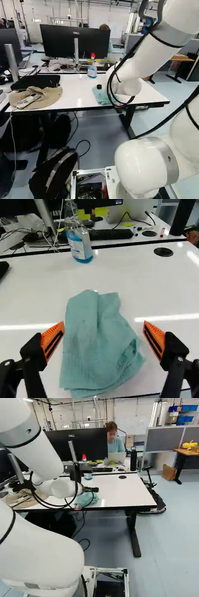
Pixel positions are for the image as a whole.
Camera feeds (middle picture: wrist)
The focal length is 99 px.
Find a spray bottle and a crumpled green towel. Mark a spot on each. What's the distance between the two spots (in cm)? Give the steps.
Spray bottle: pixel (77, 240), depth ~ 39.2 cm
Crumpled green towel: pixel (96, 344), depth ~ 21.5 cm
Gap in the image plane ~ 34.6 cm
Depth gap = 39.2 - 21.5 = 17.7 cm
Total distance = sqrt(gap in the image plane**2 + depth gap**2) = sqrt(34.6**2 + 17.7**2) = 38.9 cm
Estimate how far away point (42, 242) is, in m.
0.596
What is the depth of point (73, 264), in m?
0.469
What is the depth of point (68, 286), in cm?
37.9
